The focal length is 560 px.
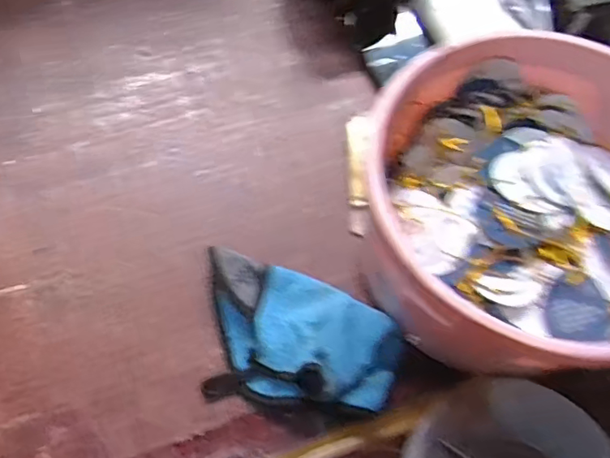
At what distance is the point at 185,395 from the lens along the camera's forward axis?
403 mm

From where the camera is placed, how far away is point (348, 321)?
40.8 centimetres

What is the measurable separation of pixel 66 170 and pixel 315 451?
0.312m

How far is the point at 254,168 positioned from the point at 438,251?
197mm

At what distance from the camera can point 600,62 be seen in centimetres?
38.3

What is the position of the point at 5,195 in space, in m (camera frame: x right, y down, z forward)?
(-0.254, -0.029, 0.477)

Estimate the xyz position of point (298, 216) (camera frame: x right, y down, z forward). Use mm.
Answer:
(-6, -11, 470)

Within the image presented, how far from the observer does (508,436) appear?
0.369 meters

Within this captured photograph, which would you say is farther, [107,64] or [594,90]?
[107,64]

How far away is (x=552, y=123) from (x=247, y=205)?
0.796 feet

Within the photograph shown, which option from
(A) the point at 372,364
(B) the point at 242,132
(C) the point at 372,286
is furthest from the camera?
(B) the point at 242,132

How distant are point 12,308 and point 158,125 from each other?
19.4 cm

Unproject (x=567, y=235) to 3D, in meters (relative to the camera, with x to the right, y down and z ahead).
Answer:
(0.169, 0.004, 0.363)

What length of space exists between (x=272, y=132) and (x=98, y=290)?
0.199 metres

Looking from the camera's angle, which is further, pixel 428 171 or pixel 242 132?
pixel 242 132

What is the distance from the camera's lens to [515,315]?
0.342m

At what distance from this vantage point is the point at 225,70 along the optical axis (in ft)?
1.781

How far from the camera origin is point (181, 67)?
53.9 centimetres

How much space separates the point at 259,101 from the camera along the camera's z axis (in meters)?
0.526

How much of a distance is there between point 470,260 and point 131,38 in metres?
0.397

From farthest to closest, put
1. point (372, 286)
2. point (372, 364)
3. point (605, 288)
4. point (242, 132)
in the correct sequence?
1. point (242, 132)
2. point (372, 286)
3. point (372, 364)
4. point (605, 288)

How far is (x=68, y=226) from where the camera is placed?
18.30 inches

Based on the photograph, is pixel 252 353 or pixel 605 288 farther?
pixel 252 353
